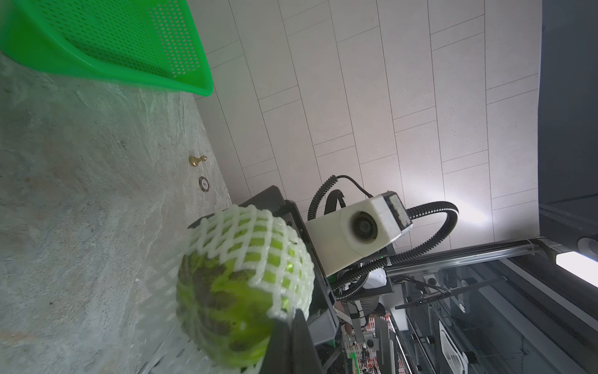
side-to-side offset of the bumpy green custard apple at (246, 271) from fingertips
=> left by 19 mm
